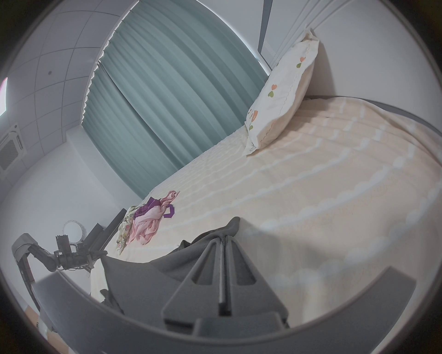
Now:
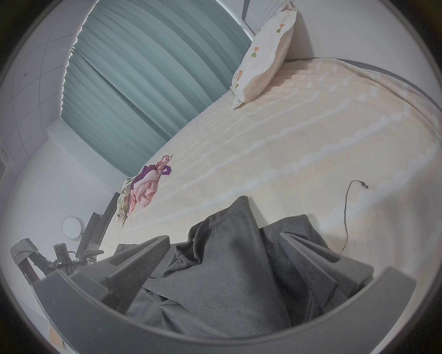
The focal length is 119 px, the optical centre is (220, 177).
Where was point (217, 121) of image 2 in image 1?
[227, 165]
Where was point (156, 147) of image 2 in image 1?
[167, 173]
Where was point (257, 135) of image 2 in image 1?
[270, 208]
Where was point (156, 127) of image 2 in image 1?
[169, 152]
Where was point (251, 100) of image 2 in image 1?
[266, 146]
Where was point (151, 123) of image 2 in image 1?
[165, 148]
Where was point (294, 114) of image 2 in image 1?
[318, 183]
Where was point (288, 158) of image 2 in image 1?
[302, 260]
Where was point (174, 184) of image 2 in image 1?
[174, 235]
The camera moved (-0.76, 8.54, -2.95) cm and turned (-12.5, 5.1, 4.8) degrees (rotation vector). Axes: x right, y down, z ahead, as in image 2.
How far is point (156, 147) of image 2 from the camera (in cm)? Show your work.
Match in image 1: (167, 173)
Lens distortion: too large to triangulate
Depth ≈ 171.8 cm
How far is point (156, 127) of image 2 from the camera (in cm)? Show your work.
Match in image 1: (169, 152)
Lens distortion: too large to triangulate
Depth ≈ 151.1 cm
